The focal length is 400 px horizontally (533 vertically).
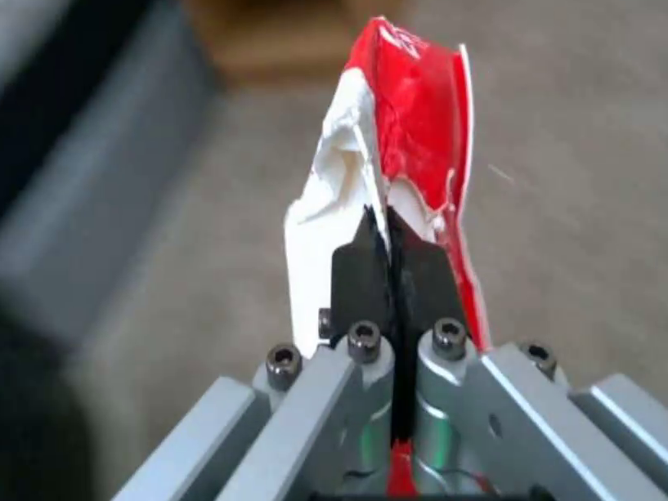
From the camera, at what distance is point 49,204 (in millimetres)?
650

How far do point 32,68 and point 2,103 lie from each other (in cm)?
5.6

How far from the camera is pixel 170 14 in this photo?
30.55 inches

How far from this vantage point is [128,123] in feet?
2.401

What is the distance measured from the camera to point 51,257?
658mm

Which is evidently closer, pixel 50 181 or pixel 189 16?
pixel 50 181

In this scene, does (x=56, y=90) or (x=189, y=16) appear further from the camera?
(x=189, y=16)

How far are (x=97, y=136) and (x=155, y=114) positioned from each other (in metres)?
0.111

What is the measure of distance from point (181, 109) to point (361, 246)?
77.8 cm

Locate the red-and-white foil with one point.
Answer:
[410,145]

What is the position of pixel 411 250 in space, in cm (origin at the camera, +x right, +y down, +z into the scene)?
(2.4, 0.0, 12.1)

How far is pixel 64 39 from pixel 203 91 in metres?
0.261

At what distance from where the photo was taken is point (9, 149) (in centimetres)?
59.6

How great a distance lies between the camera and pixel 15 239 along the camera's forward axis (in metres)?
0.621

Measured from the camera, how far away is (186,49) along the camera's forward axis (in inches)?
31.72

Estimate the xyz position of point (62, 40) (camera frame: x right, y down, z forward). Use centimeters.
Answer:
(-42.2, -24.6, 62.1)

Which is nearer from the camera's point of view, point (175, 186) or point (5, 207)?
point (5, 207)

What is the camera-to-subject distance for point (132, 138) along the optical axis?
29.07 inches
